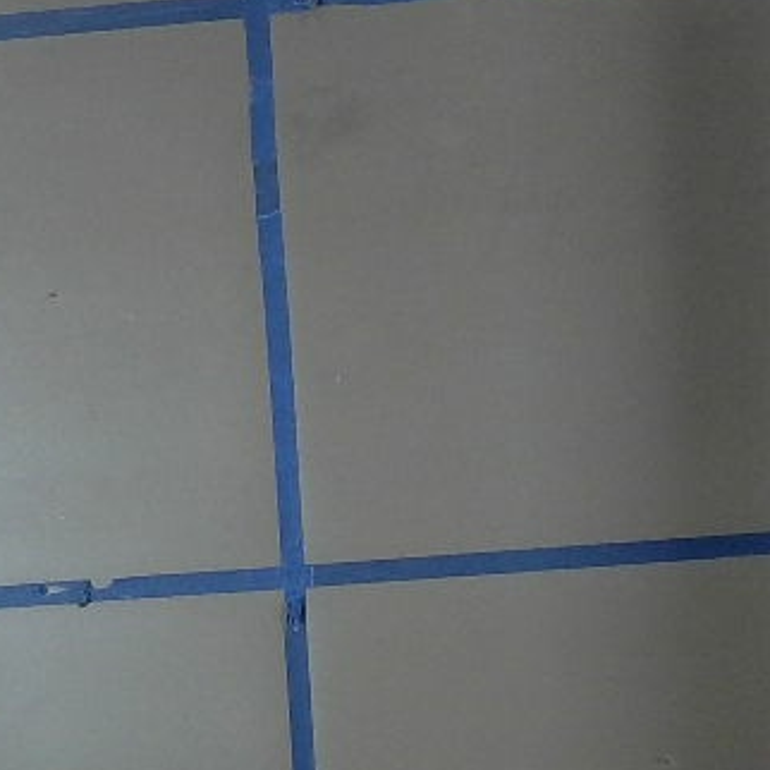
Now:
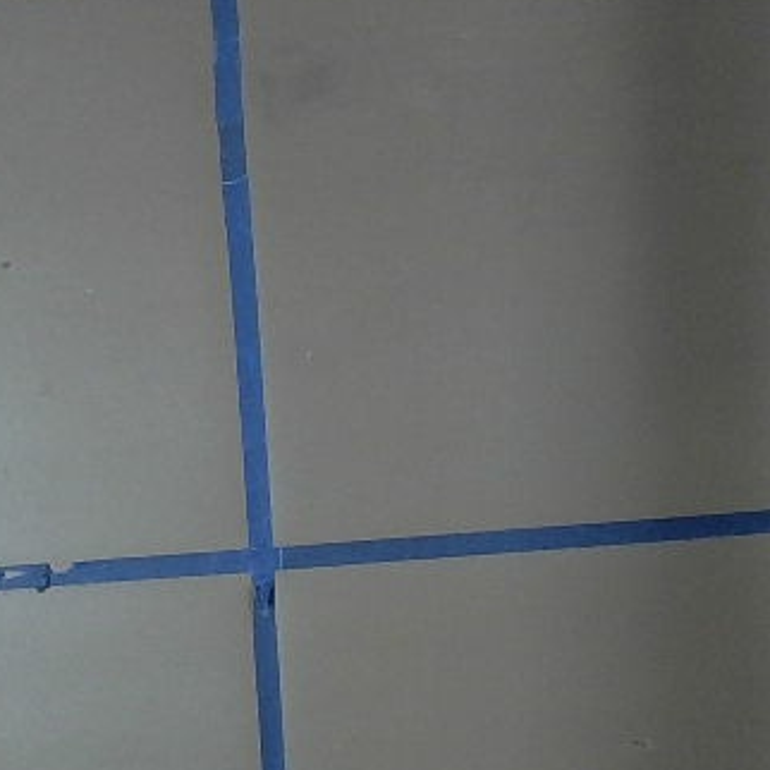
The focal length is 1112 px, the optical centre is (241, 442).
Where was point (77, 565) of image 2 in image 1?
[117, 581]
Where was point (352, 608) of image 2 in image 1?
[381, 625]
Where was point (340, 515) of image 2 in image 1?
[369, 534]
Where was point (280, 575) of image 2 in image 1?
[311, 592]
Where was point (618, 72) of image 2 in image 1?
[632, 112]
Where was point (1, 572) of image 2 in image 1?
[44, 588]
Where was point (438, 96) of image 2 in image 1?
[461, 135]
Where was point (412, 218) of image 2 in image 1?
[437, 250]
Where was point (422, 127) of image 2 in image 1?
[445, 165]
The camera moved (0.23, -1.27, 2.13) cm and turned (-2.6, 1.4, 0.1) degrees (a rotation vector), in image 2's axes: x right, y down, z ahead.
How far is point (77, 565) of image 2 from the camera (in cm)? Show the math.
Match in image 1: (117, 581)
Lens distortion: small
Without the rotation = (117, 581) rotated by (2.6, -1.4, -0.1) degrees = (90, 531)
Disparity in y = 531 − 565 = -34 px
Pixels from centre = 531 − 442 = 89 px
Depth = (focal length × move down − pixels from centre × move ahead) ÷ disparity = (1112 × (-1.27) − 89 × 2.13) ÷ (-34) = (-1412.24 − 189.57) ÷ (-34) = -1601.81 ÷ (-34) = 47.1 cm
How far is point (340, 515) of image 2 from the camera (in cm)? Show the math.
Match in image 1: (369, 534)
Lens distortion: small
Without the rotation = (369, 534) rotated by (2.6, -1.4, -0.1) degrees = (341, 483)
Disparity in y = 483 − 515 = -32 px
Pixels from centre = 483 − 442 = 41 px
Depth = (focal length × move down − pixels from centre × move ahead) ÷ disparity = (1112 × (-1.27) − 41 × 2.13) ÷ (-32) = (-1412.24 − 87.33) ÷ (-32) = -1499.57 ÷ (-32) = 46.9 cm
